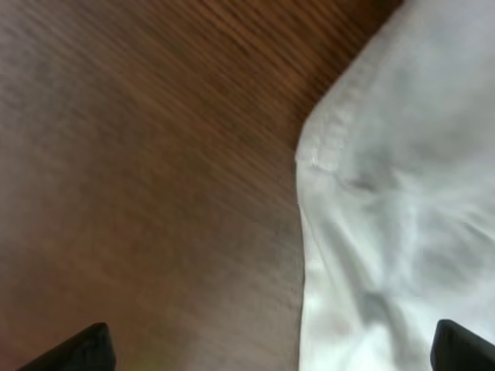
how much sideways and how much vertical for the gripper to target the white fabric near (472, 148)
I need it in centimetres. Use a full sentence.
To aim the arm at the white fabric, jog it 5.7 centimeters to the right and 4.1 centimeters up.
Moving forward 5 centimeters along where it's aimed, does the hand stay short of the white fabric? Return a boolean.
False
